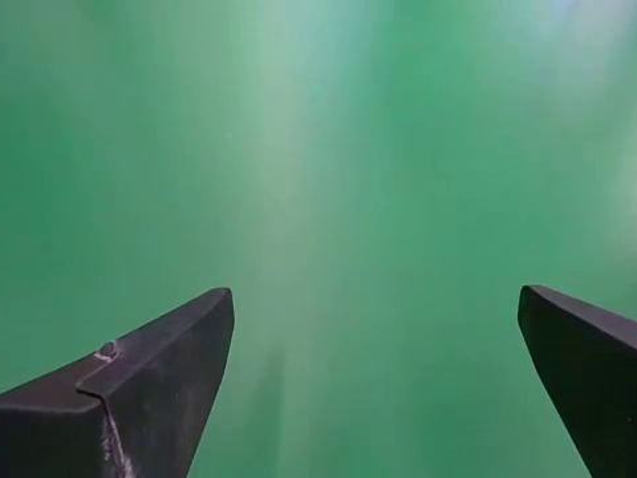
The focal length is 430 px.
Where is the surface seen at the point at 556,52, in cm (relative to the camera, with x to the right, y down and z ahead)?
(14.4, -11.3, 24.9)

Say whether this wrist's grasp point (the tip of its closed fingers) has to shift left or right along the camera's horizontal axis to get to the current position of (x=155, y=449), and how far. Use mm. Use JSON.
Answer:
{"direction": "left", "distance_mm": 45}

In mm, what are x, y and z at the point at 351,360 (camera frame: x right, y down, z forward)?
(13, 48, 172)

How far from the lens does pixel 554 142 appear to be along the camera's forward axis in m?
0.219

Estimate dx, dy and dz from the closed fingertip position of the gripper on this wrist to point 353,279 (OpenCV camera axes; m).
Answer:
(-0.003, -0.001, 0.079)

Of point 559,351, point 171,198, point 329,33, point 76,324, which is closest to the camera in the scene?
point 559,351

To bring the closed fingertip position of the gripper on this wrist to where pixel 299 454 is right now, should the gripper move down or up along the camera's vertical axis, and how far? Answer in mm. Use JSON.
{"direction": "down", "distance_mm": 60}

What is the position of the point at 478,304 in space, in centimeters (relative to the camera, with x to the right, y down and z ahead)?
(6.9, 2.8, 18.1)

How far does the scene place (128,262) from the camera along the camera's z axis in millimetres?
193

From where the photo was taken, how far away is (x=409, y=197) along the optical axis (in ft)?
0.674

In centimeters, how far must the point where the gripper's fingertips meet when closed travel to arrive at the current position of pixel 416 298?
7.9

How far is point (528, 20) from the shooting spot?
0.861 feet

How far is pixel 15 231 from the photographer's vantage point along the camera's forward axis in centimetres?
20.1

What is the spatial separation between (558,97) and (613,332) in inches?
7.99

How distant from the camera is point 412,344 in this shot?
17.4 centimetres

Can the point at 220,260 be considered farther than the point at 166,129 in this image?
No

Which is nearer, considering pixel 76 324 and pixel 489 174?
pixel 76 324

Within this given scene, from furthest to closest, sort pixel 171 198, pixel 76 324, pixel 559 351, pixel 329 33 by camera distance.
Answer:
1. pixel 329 33
2. pixel 171 198
3. pixel 76 324
4. pixel 559 351

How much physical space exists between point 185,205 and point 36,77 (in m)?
0.121

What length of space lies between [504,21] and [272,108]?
0.159m

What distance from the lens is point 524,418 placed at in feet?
0.525

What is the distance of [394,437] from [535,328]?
0.276 ft

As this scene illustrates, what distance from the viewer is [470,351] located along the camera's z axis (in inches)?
6.79

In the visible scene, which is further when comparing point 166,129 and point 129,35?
point 129,35

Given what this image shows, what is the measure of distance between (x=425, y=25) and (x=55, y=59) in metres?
0.215

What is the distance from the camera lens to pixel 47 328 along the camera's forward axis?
0.181 meters

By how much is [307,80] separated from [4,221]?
6.35 inches
